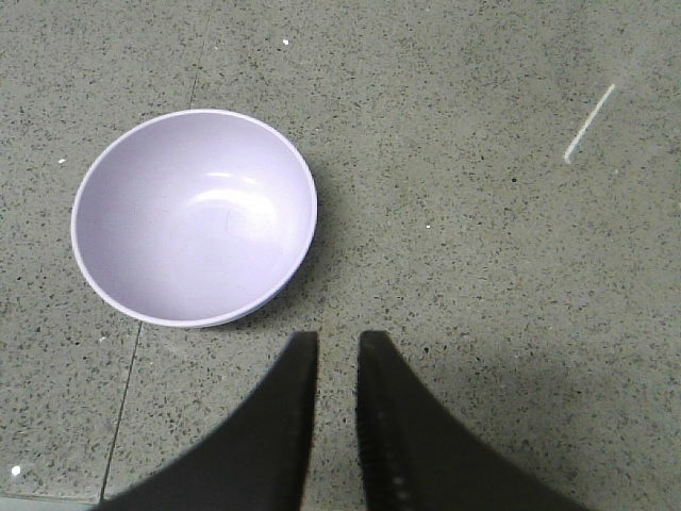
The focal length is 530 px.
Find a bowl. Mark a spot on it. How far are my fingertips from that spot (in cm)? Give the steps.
Where the fingertips would meet: pixel (338, 370), depth ≈ 12.0 cm
Bowl: pixel (195, 215), depth ≈ 33.9 cm
Ahead = object depth - fingertip depth = 33.9 - 12.0 = 21.9 cm
Right of the fingertips ≈ -9.2 cm
Down from the fingertips ≈ -4.5 cm
Straight-line distance = sqrt(ahead^2 + right^2 + down^2) = sqrt(21.9^2 + (-9.2)^2 + (-4.5)^2) = 24.2 cm
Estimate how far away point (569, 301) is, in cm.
33.7
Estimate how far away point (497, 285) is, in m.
0.34
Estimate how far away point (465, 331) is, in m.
0.33
